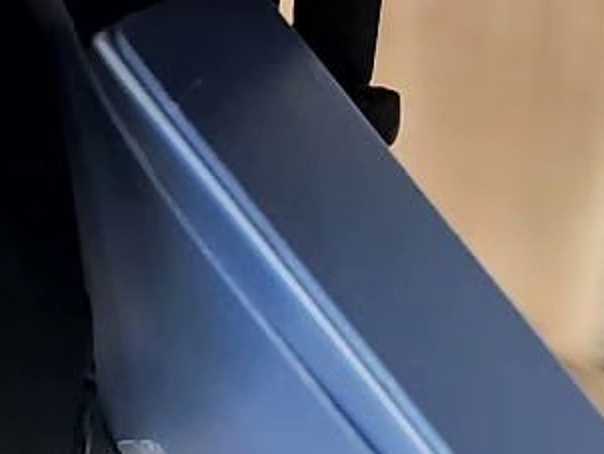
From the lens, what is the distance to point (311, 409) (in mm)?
79

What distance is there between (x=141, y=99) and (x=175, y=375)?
0.04 meters

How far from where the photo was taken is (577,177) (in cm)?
57.3

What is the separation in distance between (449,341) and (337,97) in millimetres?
35

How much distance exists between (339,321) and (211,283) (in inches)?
0.64

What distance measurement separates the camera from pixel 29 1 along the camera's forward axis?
6.2 centimetres

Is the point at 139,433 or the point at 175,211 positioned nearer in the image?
the point at 175,211

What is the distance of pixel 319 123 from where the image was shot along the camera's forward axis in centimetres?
8.0

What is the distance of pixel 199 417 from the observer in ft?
0.29

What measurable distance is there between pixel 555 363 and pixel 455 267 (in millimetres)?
21

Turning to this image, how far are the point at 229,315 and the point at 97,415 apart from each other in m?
0.03

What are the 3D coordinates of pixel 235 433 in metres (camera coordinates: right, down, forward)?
(-0.010, 0.029, 0.087)

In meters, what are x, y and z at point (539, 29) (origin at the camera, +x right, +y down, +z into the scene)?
(0.199, -0.170, 0.534)

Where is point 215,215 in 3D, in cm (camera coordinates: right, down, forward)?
(-1.0, -0.2, 7.1)

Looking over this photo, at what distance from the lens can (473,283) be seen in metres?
0.09

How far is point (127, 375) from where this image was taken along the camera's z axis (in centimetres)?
8.8

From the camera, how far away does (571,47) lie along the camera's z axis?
52.5 cm

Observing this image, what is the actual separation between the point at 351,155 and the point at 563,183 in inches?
21.67

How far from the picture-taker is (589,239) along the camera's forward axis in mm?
617
